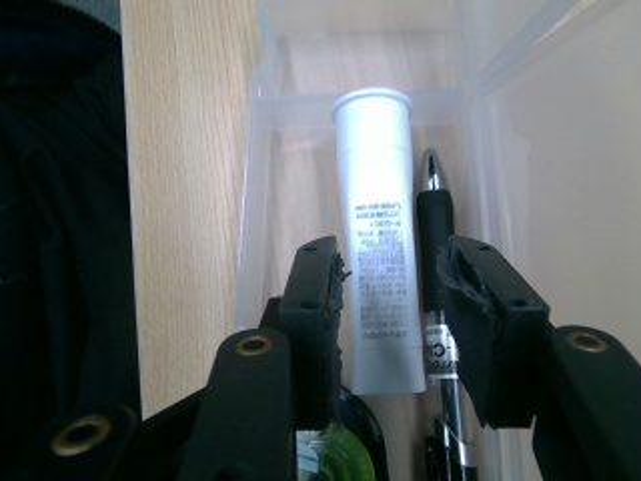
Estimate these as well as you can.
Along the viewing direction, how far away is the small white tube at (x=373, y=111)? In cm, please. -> 13.2 cm
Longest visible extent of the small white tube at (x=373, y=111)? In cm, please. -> 8.8 cm
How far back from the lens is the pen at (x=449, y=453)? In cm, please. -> 12.5 cm
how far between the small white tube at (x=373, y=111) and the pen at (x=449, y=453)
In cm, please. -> 10.3 cm
